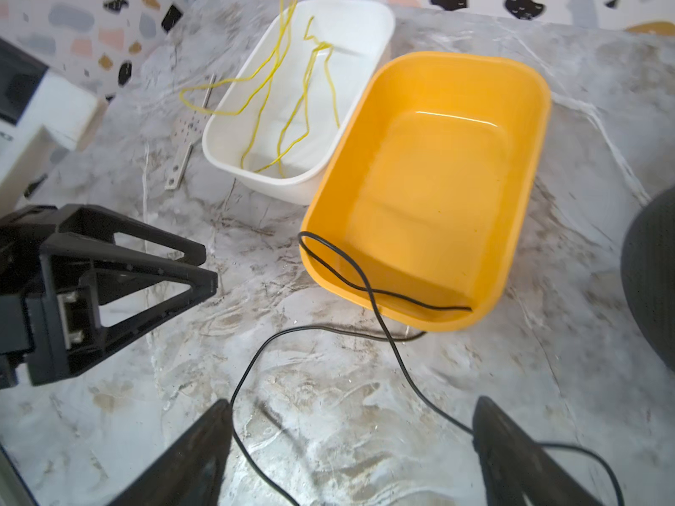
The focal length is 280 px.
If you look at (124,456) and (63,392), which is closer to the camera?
(124,456)

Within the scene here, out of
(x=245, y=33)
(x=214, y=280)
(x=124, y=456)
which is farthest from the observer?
(x=245, y=33)

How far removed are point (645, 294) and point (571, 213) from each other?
80 mm

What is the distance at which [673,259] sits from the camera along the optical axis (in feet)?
0.712

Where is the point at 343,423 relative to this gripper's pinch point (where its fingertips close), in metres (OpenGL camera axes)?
(0.002, -0.088, -0.152)

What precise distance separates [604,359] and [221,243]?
0.382 m

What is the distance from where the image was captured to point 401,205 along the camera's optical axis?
0.974ft

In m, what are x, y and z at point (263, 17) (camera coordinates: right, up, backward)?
(-0.125, 0.379, -0.491)

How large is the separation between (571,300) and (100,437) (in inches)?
18.39

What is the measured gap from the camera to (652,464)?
18.5 cm

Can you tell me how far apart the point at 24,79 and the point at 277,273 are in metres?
0.216

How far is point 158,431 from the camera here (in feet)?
0.953

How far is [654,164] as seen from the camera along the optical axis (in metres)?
0.247

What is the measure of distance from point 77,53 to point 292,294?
23.16 inches

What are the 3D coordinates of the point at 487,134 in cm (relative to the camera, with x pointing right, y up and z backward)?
(16.3, 12.0, -29.8)

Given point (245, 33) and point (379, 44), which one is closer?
point (379, 44)

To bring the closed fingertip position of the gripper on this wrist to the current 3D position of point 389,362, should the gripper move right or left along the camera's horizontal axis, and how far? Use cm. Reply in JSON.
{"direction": "right", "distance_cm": 4.3}

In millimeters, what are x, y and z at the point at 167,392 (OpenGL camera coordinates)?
(-172, -133, -302)

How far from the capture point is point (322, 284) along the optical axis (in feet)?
0.738

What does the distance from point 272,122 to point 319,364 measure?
29.9 centimetres

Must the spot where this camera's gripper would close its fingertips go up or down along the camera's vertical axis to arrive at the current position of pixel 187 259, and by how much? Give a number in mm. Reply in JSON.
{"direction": "up", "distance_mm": 45}

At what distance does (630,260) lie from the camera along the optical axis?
0.742ft

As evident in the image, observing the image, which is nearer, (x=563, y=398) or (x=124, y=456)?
(x=563, y=398)

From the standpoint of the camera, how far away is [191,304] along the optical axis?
0.185 metres

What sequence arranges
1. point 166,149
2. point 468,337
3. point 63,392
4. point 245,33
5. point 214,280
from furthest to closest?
point 245,33
point 166,149
point 63,392
point 468,337
point 214,280

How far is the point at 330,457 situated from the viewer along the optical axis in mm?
241

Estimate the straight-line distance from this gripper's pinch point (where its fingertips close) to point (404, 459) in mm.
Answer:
175
